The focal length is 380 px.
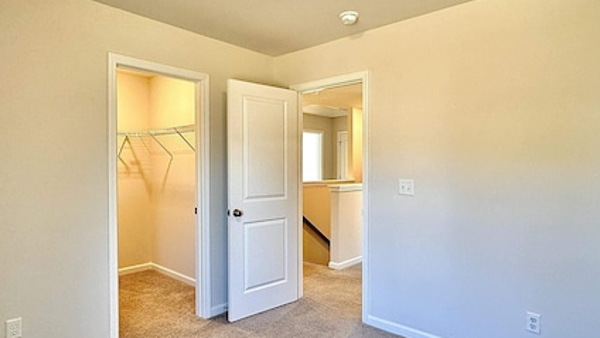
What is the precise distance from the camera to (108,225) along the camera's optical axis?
8.60 ft

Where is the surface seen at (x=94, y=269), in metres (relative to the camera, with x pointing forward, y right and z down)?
(2.56, -1.39, 0.68)

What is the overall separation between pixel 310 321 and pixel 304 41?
2405 mm

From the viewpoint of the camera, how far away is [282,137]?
3562 millimetres

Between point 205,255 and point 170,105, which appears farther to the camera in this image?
point 170,105

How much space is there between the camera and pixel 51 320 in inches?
92.8

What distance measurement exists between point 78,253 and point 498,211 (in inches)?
108

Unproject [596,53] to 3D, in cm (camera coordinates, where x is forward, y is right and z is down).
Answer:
(217, 163, -64)

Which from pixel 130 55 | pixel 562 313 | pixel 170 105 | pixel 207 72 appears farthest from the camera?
pixel 170 105

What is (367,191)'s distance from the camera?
3.14 meters

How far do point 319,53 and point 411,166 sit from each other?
1359 mm

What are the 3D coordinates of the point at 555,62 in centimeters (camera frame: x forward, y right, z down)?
(230, 150, -62)

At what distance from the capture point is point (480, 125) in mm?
2580

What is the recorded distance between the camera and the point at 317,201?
5644 millimetres

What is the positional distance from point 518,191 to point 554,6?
111 centimetres

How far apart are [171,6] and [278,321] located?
2.56 meters

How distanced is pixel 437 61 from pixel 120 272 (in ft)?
13.3

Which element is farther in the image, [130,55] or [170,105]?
[170,105]

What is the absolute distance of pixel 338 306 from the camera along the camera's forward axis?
11.7ft

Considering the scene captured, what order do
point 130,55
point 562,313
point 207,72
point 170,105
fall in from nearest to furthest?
point 562,313 < point 130,55 < point 207,72 < point 170,105

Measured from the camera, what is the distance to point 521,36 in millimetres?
2426

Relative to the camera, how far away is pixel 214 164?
332cm

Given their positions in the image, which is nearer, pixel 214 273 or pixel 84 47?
pixel 84 47
